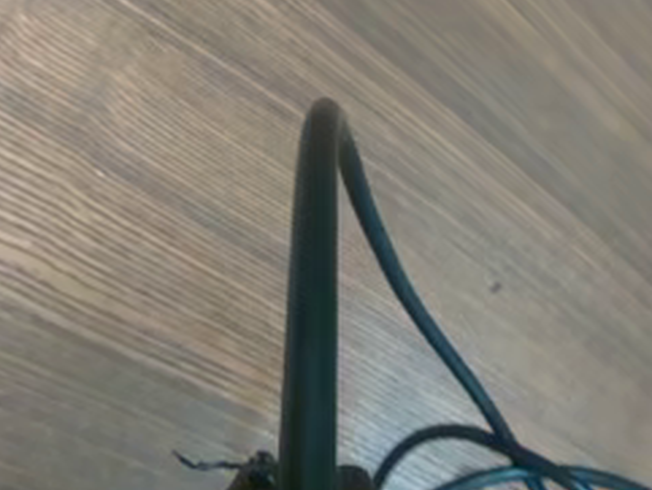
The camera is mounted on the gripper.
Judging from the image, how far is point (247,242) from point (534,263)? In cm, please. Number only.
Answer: 16.1
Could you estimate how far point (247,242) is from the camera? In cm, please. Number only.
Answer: 32.5
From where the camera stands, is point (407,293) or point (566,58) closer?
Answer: point (407,293)
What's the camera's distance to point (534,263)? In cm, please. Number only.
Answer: 42.1
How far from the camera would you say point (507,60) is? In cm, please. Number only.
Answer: 40.7
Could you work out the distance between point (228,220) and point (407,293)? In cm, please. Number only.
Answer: 9.2
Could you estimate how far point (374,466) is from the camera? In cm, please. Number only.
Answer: 36.3
